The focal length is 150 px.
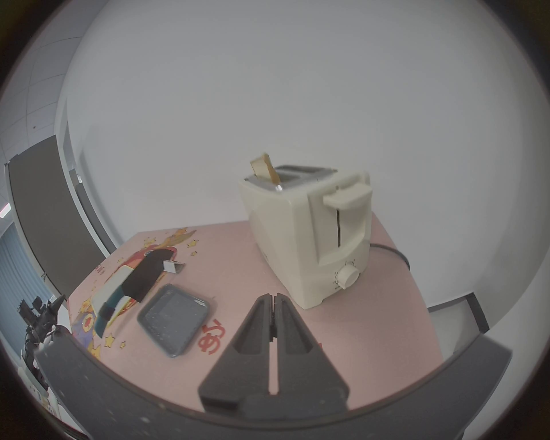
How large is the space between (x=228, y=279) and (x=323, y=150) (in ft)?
1.18

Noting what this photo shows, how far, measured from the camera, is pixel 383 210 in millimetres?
367

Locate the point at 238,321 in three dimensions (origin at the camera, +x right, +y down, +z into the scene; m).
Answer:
(-0.054, 0.150, 0.189)

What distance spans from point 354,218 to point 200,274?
31.8cm

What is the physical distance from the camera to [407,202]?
0.34m

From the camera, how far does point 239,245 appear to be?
371 millimetres

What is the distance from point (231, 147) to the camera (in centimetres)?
36.9

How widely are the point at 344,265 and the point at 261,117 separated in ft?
1.17

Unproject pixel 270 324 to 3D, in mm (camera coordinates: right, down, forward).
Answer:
(-2, 51, 63)

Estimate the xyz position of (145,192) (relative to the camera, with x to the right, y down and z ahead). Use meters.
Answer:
(-0.600, -0.126, 0.552)

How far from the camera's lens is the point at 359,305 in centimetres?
16.8

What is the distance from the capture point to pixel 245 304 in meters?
0.22

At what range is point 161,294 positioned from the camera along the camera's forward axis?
25.0 cm

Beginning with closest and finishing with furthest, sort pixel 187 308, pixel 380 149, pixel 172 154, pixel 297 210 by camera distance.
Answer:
pixel 297 210 → pixel 187 308 → pixel 380 149 → pixel 172 154

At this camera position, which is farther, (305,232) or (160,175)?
(160,175)

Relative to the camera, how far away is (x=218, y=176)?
422mm

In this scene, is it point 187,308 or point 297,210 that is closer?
point 297,210

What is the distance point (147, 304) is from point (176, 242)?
0.27m

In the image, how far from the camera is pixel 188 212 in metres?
0.53

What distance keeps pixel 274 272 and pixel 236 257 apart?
0.391 feet

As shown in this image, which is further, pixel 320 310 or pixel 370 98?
pixel 370 98

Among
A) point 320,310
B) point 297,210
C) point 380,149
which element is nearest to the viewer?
point 297,210

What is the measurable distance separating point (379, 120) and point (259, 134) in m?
0.29
